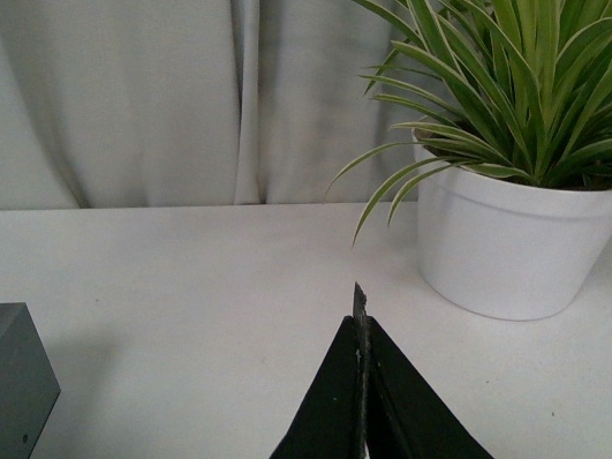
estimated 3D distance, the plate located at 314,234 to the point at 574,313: No plate visible
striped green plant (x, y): 534,114
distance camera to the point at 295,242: 47.0 cm
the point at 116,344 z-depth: 35.1 cm
